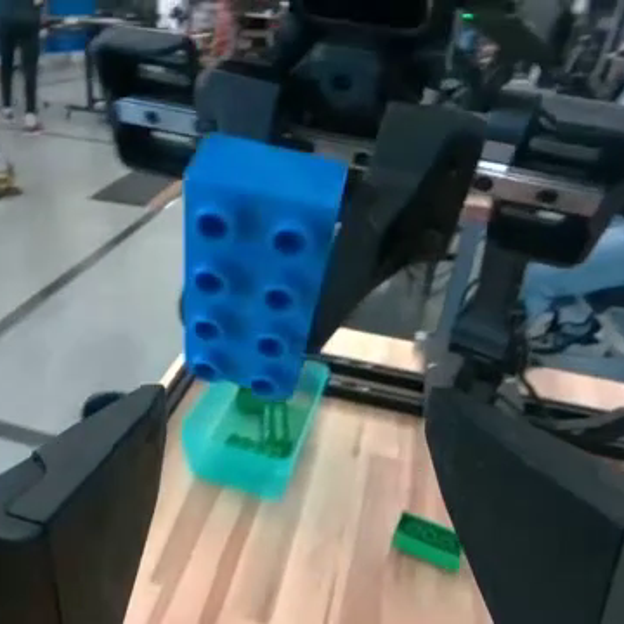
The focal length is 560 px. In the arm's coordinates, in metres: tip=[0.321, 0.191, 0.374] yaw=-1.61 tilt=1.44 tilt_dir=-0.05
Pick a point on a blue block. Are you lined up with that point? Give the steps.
Blue block: pixel (252, 269)
Spot straight below the gripper: below the image
Gap right in the image ≈ -0.011 m
Gap up in the image ≈ 0.026 m
Image right, in the arm's axes = (cos(yaw), sin(yaw)) = (cos(-1.61), sin(-1.61)) = (-0.039, -0.999)
Image up, in the arm's axes = (-sin(yaw), cos(yaw)) = (0.999, -0.039)
Move = gap right * image right + gap up * image up = -0.011 * (-0.039, -0.999) + 0.026 * (0.999, -0.039) = (0.026, 0.010) m
Goal = tip + move = (0.321, 0.191) + (0.026, 0.010) = (0.347, 0.201) m
Length of the move = sqrt(0.026^2 + 0.010^2) = 0.028 m
Lined up (within 0.02 m)? 0.028 >= 0.02, so no
